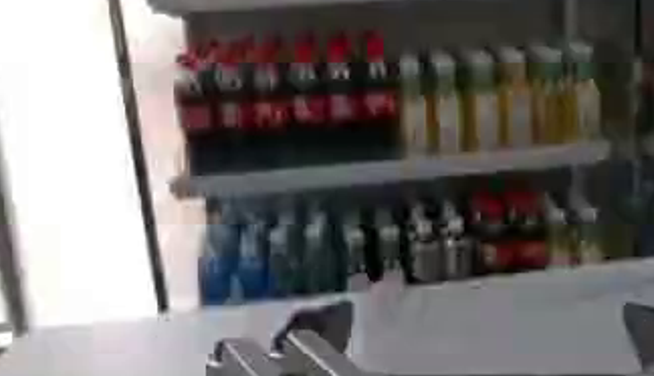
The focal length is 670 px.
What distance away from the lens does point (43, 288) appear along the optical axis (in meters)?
2.200

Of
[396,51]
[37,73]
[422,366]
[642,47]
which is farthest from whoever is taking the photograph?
[37,73]

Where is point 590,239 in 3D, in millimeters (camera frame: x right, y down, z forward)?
(566, 112, 1368)

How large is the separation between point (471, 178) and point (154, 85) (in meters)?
0.971

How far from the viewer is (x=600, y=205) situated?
1.405 meters

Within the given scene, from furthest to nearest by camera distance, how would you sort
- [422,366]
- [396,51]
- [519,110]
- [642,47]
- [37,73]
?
1. [37,73]
2. [396,51]
3. [519,110]
4. [642,47]
5. [422,366]

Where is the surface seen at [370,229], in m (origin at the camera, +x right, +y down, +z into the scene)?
(0.099, 0.088, 1.458)

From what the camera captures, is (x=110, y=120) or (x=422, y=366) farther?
(x=110, y=120)

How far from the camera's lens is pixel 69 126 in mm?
2060

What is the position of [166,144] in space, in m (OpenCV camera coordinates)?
(-0.447, -0.129, 2.028)

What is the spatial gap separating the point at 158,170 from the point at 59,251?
42.5cm

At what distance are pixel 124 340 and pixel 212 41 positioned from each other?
1097 mm

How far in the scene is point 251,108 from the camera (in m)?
1.345

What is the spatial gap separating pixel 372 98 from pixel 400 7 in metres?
0.393

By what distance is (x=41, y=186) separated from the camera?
2113 millimetres

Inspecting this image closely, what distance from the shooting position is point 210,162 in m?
1.393

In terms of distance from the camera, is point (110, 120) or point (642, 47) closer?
point (642, 47)

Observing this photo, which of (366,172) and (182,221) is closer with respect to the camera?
(366,172)

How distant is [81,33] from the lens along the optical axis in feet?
6.514

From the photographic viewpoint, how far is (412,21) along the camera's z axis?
1624 millimetres

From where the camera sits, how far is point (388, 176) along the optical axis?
4.411 ft

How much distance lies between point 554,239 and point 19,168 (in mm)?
1547

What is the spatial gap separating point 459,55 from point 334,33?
307 millimetres
